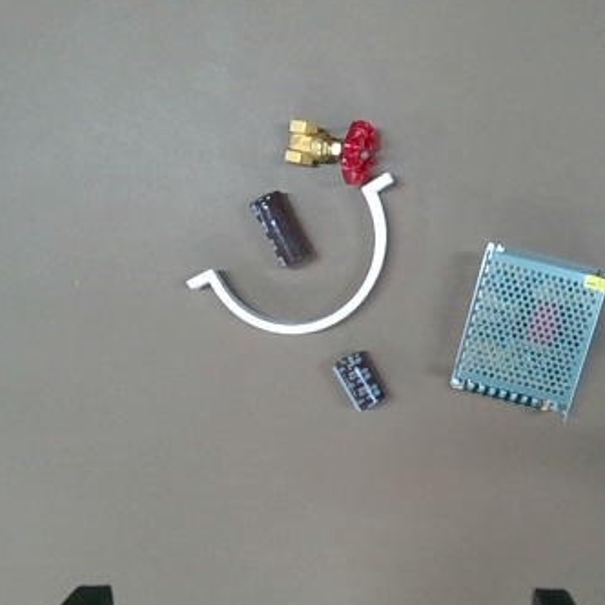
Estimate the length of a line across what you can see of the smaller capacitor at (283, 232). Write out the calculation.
True size ≈ 6.2 cm
Edge pixels: (264, 195), (298, 261)
Apparent size = √((298 − 264)² + (261 − 195)²) = 74 px
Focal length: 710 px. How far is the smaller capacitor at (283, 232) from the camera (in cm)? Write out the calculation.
Depth = focal length × true size / apparent size = 710 × 6.2 / 74 = 59.5 cm
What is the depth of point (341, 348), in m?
0.637
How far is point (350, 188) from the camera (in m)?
0.609
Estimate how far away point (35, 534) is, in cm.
69.9
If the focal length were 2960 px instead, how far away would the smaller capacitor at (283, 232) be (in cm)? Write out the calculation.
Depth = focal length × true size / apparent size = 2960 × 6.2 / 74 = 248.0 cm
